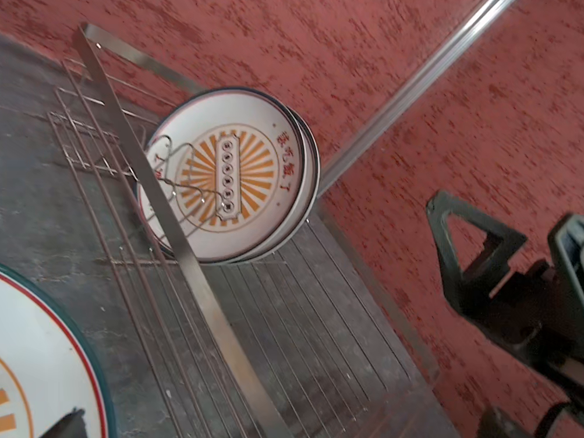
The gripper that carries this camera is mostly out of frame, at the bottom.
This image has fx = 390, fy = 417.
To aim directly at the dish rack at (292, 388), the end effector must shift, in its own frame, down.
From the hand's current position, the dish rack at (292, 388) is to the right.
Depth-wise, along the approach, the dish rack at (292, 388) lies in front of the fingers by 233 mm.
